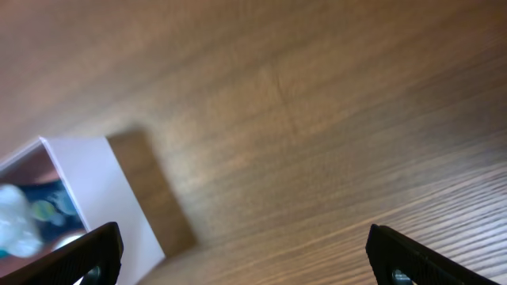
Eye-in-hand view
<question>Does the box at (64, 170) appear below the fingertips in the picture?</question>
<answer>no</answer>
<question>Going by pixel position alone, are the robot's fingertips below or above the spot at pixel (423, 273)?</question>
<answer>above</answer>
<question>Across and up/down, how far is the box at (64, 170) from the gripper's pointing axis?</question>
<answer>202 mm to the left, 71 mm down</answer>
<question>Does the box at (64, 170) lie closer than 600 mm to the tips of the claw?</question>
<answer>yes</answer>
